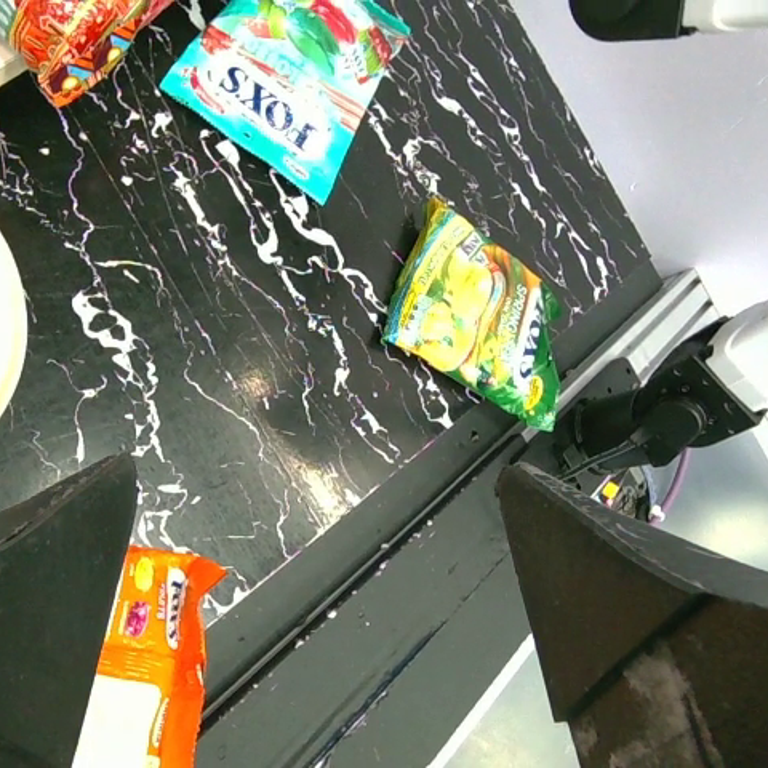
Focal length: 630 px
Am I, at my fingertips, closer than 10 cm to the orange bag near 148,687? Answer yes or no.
No
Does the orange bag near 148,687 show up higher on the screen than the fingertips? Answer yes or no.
No
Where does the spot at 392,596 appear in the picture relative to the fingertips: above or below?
Below
